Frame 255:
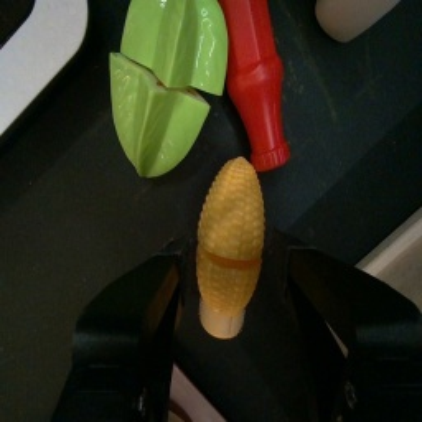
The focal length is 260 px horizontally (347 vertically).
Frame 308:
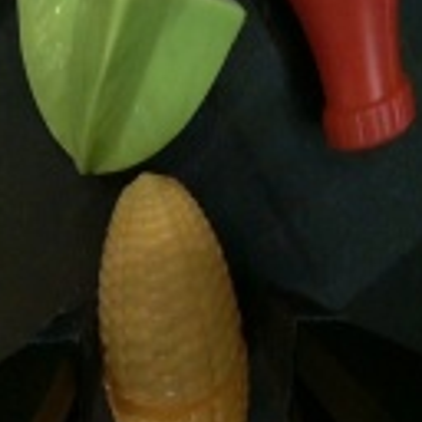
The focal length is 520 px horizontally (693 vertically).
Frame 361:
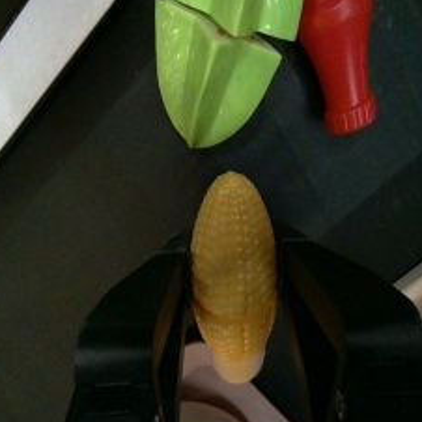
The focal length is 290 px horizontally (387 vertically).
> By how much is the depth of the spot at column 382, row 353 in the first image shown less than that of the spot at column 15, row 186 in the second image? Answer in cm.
7.5 centimeters
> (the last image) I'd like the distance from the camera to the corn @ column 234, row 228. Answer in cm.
Approximately 11.5 centimeters
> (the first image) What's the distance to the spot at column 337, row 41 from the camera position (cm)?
Approximately 15.0 centimeters
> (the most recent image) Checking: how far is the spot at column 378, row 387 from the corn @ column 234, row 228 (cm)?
Approximately 6.2 centimeters
